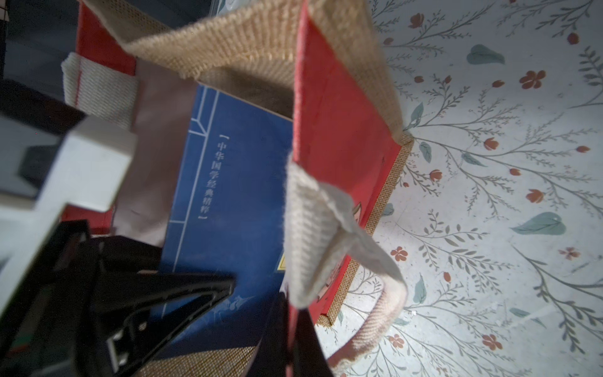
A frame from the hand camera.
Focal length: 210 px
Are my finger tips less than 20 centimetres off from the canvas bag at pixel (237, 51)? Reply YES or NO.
YES.
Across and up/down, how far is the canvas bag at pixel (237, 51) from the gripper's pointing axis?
Left 2.3 centimetres and up 9.5 centimetres.
